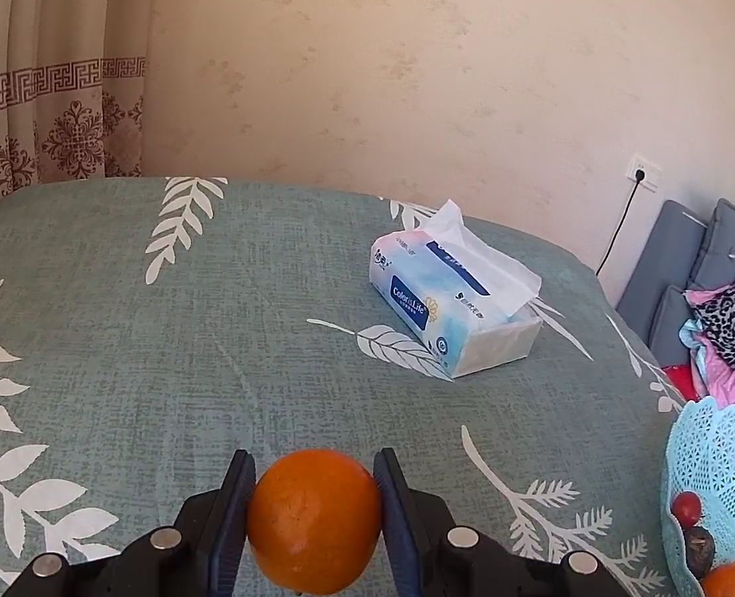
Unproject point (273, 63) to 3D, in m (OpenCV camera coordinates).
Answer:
(-0.203, -0.575, 0.852)

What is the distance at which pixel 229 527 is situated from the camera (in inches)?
2.93

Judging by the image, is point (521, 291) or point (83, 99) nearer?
point (521, 291)

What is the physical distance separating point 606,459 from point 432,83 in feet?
3.139

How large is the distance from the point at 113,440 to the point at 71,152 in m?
0.596

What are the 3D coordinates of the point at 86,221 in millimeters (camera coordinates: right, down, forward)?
(-263, -84, 320)

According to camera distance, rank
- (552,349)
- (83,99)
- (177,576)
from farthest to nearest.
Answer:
1. (83,99)
2. (552,349)
3. (177,576)

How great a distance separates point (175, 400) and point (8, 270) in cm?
22.3

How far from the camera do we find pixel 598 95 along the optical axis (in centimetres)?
99.2

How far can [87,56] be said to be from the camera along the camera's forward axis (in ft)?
1.479

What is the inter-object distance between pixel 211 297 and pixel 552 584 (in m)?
0.280

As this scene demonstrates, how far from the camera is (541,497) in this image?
213 mm

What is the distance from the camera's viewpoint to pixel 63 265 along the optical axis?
0.273 m

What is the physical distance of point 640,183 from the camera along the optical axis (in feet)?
3.842

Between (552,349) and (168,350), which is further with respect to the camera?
(552,349)

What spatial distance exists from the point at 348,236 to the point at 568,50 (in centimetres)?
104.2

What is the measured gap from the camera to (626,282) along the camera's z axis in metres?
1.395

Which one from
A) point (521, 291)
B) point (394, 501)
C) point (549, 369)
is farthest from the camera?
point (549, 369)

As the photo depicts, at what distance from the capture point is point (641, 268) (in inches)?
52.27

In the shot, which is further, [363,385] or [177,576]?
[363,385]

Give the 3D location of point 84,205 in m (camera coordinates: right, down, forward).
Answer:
(-0.281, -0.107, 0.336)

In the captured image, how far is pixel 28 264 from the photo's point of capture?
0.262 metres

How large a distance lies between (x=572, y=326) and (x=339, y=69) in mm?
813
